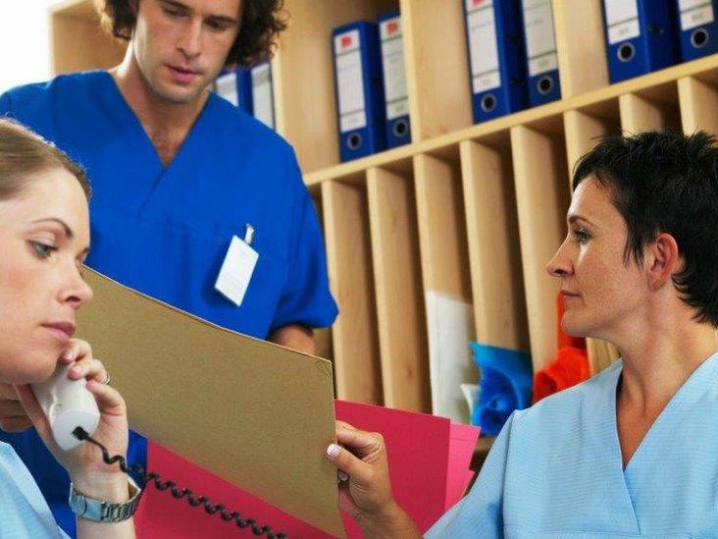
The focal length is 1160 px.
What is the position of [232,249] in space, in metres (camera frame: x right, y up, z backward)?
(-0.21, 0.03, -1.90)

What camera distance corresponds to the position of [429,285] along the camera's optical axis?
8.49 feet

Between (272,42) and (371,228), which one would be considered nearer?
(272,42)

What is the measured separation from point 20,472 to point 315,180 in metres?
1.61

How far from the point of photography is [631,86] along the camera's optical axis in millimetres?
2274

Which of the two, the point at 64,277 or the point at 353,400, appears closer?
the point at 64,277

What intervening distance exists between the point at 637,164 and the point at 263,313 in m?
0.69

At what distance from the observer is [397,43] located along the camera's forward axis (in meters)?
2.76

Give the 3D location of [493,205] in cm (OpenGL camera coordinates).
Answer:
(30, 14, -260)

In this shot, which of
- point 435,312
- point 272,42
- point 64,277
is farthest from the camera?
point 435,312

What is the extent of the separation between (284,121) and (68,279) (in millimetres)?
1818

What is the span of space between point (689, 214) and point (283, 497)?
673mm

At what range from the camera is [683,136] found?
163 cm

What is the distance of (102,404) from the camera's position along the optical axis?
126 centimetres

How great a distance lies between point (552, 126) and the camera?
8.15ft

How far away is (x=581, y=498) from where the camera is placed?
58.8 inches

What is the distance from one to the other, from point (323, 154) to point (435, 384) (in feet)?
2.29

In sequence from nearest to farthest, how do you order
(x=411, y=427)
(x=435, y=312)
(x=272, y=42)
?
(x=411, y=427)
(x=272, y=42)
(x=435, y=312)

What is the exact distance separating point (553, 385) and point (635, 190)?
0.80 metres

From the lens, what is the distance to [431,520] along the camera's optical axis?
1624 millimetres

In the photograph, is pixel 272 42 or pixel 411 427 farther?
pixel 272 42

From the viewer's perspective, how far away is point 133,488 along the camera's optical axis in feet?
4.25

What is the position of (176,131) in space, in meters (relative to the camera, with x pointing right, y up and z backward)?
(-0.31, 0.24, -2.01)
